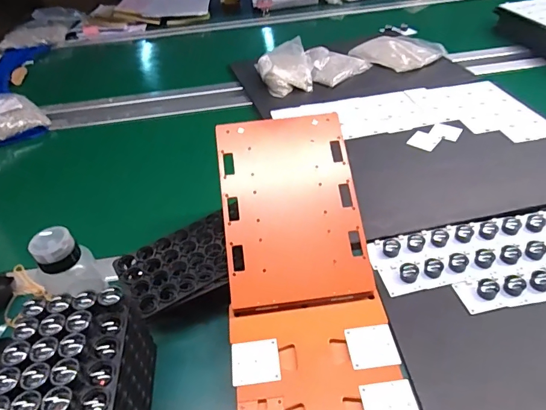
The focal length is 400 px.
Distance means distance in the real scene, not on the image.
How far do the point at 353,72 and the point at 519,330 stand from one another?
650mm

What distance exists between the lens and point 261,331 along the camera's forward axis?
0.43 metres

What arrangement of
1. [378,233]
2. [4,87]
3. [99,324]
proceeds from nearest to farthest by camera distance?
[99,324] < [378,233] < [4,87]

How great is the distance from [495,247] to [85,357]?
0.49 metres

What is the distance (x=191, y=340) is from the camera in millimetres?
477

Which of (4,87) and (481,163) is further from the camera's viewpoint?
(4,87)

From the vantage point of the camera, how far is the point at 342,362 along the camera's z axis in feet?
1.32

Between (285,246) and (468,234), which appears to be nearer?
(285,246)

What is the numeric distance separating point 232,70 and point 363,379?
31.67 inches

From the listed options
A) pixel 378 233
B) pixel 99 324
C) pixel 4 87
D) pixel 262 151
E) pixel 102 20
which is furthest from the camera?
pixel 102 20

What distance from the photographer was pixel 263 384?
1.283 ft

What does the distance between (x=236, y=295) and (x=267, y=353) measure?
0.07 meters

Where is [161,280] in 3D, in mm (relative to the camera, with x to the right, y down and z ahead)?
(-130, 88, 470)

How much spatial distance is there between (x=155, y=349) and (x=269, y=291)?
5.82 inches

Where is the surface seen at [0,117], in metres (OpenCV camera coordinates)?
(-0.565, -0.181, 0.835)

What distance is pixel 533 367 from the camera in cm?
41.4

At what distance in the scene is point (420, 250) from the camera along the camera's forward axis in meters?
0.53

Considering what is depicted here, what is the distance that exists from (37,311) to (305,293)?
265 mm

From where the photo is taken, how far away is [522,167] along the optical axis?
0.65 meters

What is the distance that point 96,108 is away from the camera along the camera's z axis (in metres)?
0.91

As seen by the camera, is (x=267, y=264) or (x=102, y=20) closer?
(x=267, y=264)

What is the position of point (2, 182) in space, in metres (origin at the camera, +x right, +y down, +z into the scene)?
(-0.577, -0.048, 0.858)

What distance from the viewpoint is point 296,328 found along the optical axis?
0.43 m
